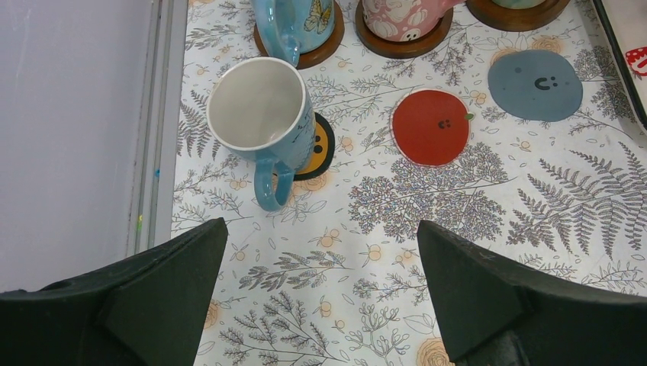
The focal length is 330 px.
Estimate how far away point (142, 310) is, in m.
0.082
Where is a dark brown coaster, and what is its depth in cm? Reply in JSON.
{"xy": [310, 59], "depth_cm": 37.5}
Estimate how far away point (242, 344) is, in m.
0.307
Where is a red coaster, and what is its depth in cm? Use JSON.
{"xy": [432, 116], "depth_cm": 34.1}
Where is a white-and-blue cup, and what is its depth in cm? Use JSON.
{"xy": [262, 122], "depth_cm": 32.4}
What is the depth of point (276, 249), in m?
0.327
